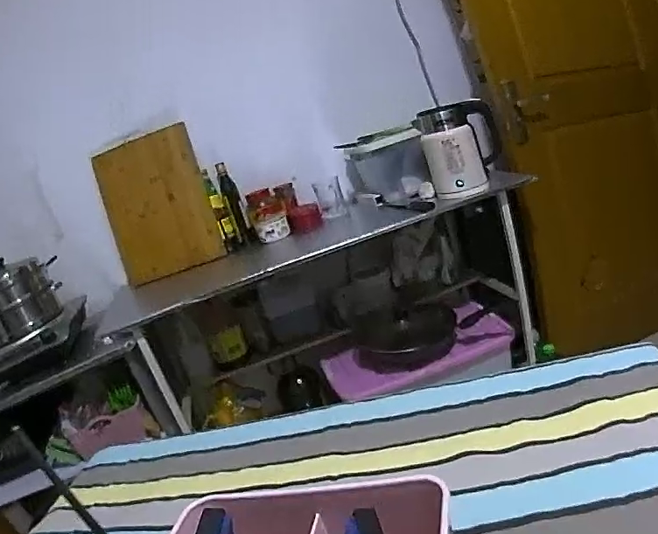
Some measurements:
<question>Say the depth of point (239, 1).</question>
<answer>1.56m</answer>
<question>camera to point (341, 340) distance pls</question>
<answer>1.65m</answer>
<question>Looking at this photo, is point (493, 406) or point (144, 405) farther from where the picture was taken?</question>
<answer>point (144, 405)</answer>
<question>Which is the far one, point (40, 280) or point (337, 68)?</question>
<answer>point (337, 68)</answer>
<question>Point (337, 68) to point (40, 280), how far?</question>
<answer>1.10m</answer>
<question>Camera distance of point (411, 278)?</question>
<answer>1.65m</answer>
